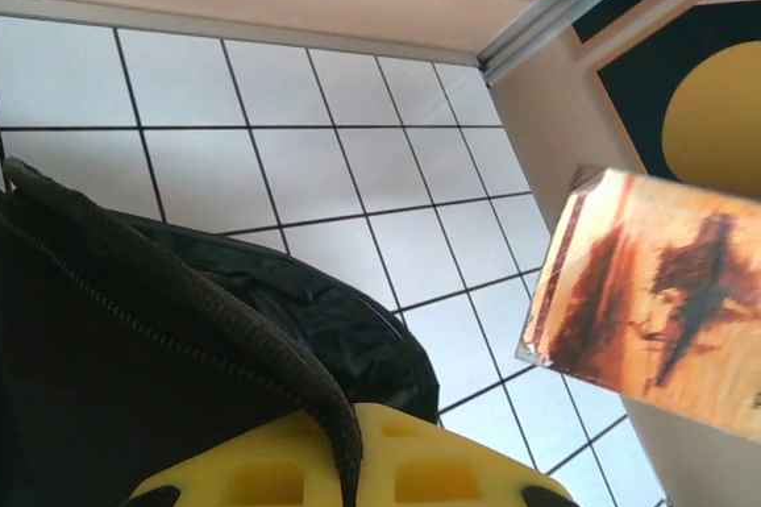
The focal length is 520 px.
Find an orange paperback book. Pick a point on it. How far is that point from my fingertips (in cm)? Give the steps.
Where the fingertips would meet: at (345, 429), depth ≈ 9.4 cm
Orange paperback book: at (645, 310), depth ≈ 24.0 cm
Forward = object depth - fingertip depth = 24.0 - 9.4 = 14.6 cm
Right of the fingertips ≈ 14.2 cm
Down from the fingertips ≈ -0.2 cm
Distance = √(forward² + right² + down²) = √(14.6² + 14.2² + (-0.2)²) = 20.4 cm
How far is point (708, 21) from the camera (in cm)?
59.2
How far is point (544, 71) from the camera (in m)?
0.748
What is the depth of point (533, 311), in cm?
26.5
